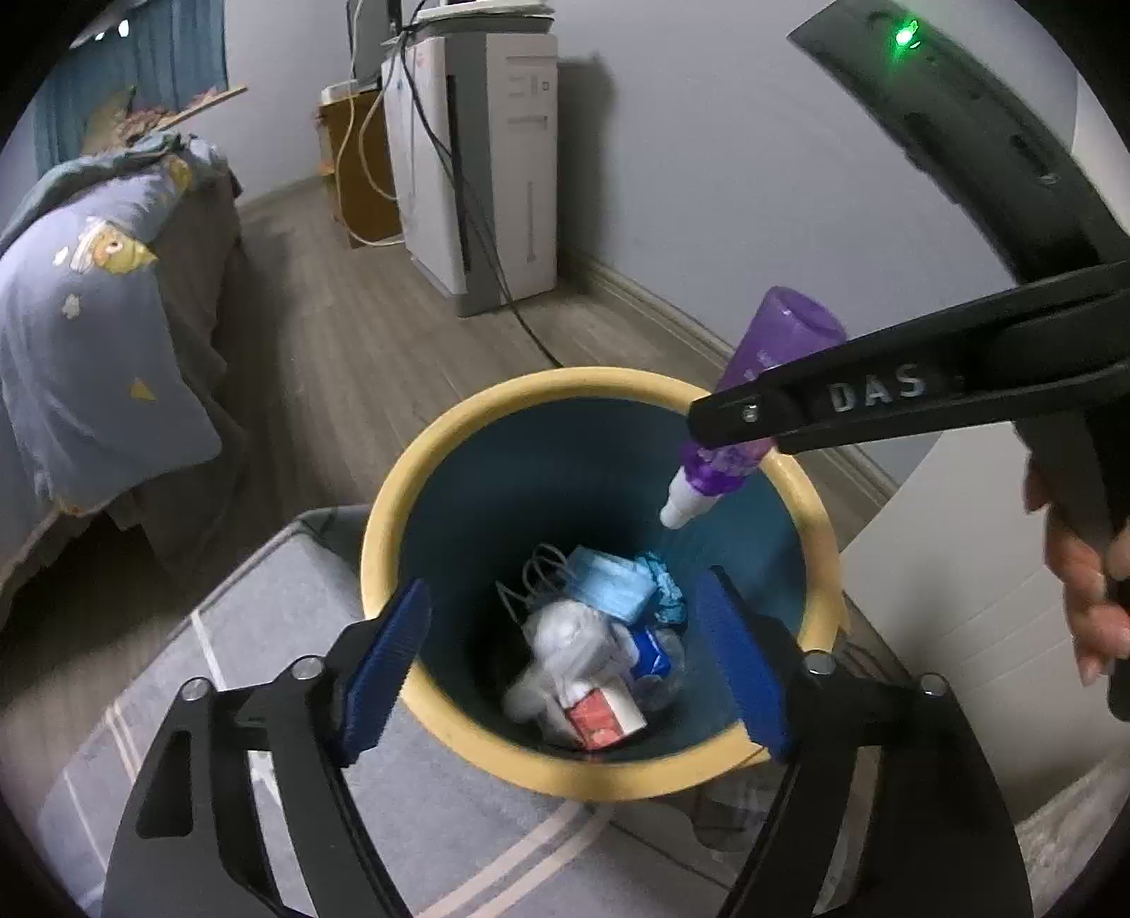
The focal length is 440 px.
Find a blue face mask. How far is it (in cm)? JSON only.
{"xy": [618, 587], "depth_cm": 36.8}
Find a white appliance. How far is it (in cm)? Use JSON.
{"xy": [477, 208], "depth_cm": 66.3}
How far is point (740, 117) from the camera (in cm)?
40.4
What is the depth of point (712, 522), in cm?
32.2
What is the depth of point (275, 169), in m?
1.765
